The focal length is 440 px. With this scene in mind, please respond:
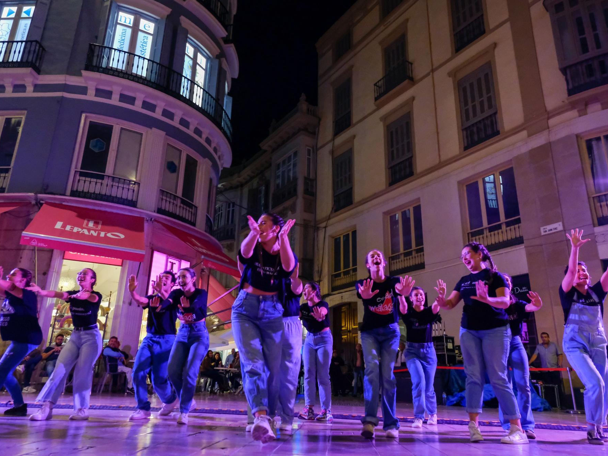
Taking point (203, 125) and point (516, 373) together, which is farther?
point (203, 125)

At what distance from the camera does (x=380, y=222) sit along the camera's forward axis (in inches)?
714

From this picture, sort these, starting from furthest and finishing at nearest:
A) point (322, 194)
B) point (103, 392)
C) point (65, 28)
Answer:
point (322, 194) > point (65, 28) > point (103, 392)

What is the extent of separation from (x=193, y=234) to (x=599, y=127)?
12660mm

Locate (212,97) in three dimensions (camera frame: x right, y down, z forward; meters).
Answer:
(-3.49, -4.96, 16.83)

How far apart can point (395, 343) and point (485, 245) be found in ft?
34.7

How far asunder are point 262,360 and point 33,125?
13.3m

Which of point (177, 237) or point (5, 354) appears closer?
point (5, 354)

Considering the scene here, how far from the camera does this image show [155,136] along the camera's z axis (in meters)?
14.9

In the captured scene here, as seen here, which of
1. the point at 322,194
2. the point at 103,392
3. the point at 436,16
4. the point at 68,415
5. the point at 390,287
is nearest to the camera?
the point at 390,287

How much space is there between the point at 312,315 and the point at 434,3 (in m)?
15.9

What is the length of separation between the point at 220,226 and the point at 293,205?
7.75 meters

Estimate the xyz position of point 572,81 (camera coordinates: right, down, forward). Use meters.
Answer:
(7.67, -4.18, 12.53)

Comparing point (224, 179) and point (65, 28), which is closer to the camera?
point (65, 28)

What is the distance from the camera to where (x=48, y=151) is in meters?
13.4

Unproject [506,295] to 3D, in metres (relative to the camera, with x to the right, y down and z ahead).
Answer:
(2.07, 0.68, 4.48)

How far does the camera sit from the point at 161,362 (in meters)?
5.92

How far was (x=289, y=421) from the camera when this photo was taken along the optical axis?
4.31m

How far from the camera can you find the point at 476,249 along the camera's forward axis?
15.9ft

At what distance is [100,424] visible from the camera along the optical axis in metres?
4.86

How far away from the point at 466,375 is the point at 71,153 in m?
13.2

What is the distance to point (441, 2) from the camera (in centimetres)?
1753

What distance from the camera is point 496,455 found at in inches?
136
